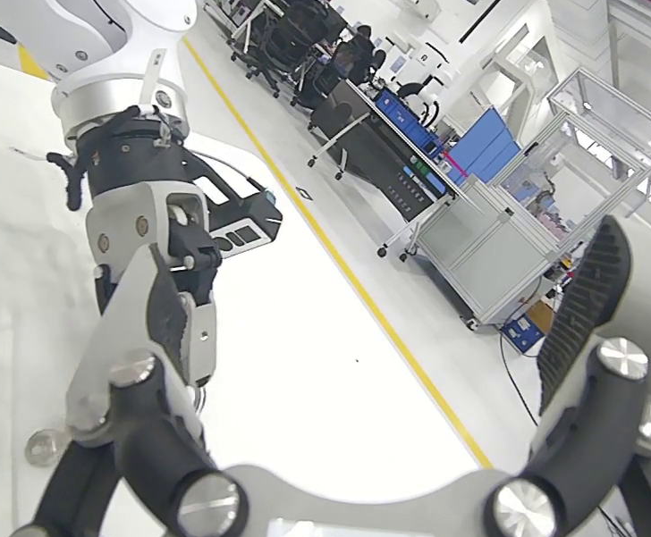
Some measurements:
### Guess how far the point at 412,205 is from the lens. Use m.
2.94

### Checking: how far is the point at 563,262 from my camera right now? Use m.
3.00

### how far away is the point at 525,187 from the camera in this shot
Use m.
3.15

### The point at 406,12 — depth? Use m.
5.56

